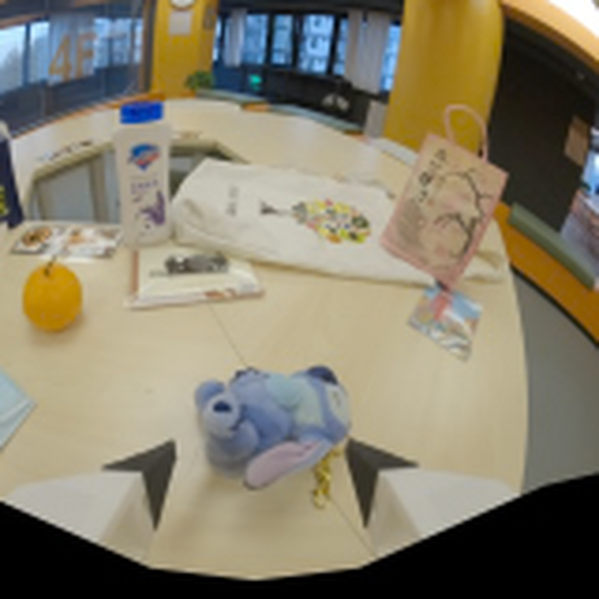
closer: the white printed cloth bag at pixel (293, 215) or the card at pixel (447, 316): card
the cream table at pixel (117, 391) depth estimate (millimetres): 259
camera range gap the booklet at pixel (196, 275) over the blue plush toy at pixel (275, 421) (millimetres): 185
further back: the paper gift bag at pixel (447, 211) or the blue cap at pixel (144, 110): paper gift bag
